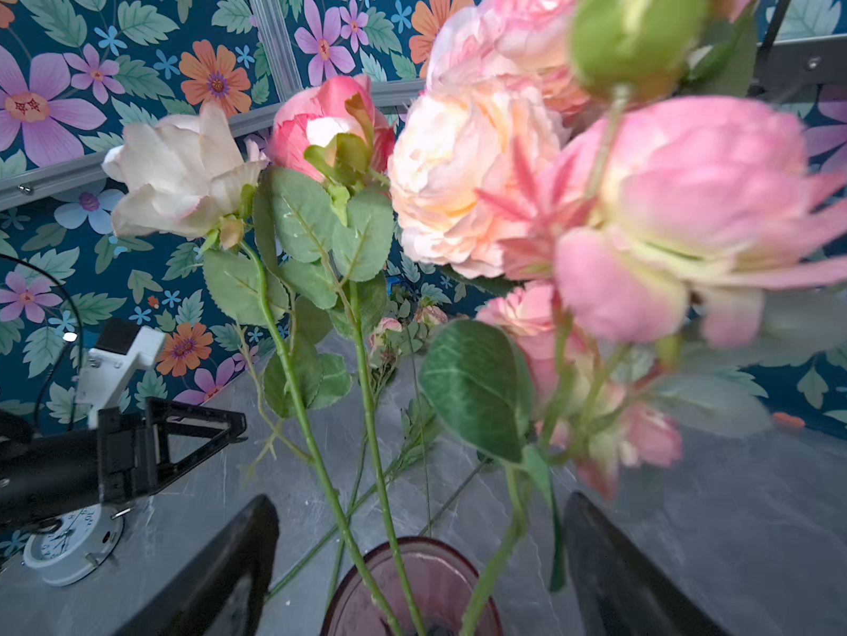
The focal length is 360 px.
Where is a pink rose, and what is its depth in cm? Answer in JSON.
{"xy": [313, 117], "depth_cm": 19.0}
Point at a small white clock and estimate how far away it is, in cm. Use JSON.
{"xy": [65, 553], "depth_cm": 43.7}
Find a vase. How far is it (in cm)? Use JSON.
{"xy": [443, 575], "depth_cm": 21.4}
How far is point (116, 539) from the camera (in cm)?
47.9
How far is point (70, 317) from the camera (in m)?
0.535
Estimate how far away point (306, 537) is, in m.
0.449
